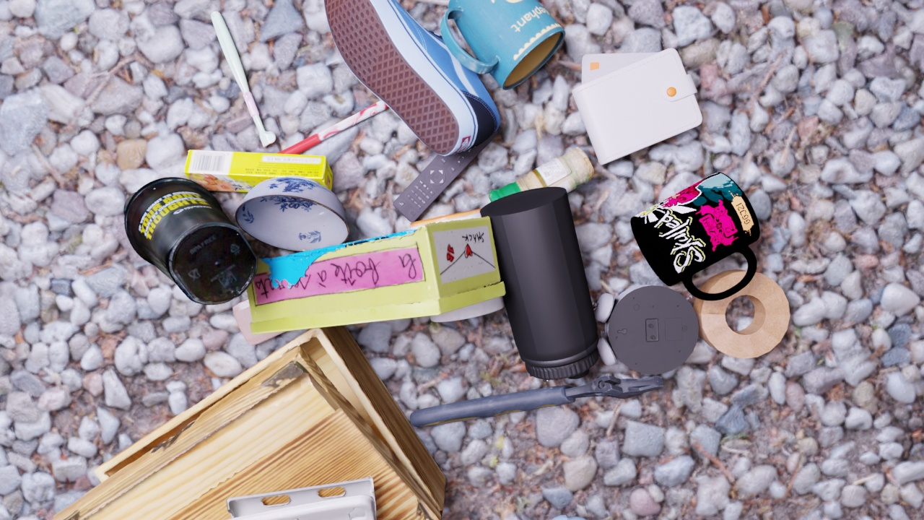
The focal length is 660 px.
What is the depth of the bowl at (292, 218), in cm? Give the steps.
Edges: (235, 214), (344, 214)
Real span across the view ≈ 11.4 cm
Span in the image = 344 - 235 = 109 px
Distance from the camera = focal length · real span / span in the image = 660 · 11.4 / 109 = 69.0 cm
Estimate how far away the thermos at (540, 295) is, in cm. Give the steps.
Edges: (522, 192), (567, 378)
Real span across the view ≈ 19.4 cm
Span in the image = √((567 - 522)² + (378 - 192)²) = 191 px
Distance from the camera = focal length · real span / span in the image = 660 · 19.4 / 191 = 67.0 cm
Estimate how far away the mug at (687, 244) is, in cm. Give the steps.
Edges: (653, 271), (756, 215)
Real span across the view ≈ 12.1 cm
Span in the image = √((756 - 653)² + (271 - 215)²) = 117 px
Distance from the camera = focal length · real span / span in the image = 660 · 12.1 / 117 = 68.3 cm
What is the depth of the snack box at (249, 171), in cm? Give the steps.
Edges: (184, 170), (332, 174)
Real span across the view ≈ 15.9 cm
Span in the image = √((332 - 184)² + (174 - 170)²) = 148 px
Distance from the camera = focal length · real span / span in the image = 660 · 15.9 / 148 = 70.9 cm
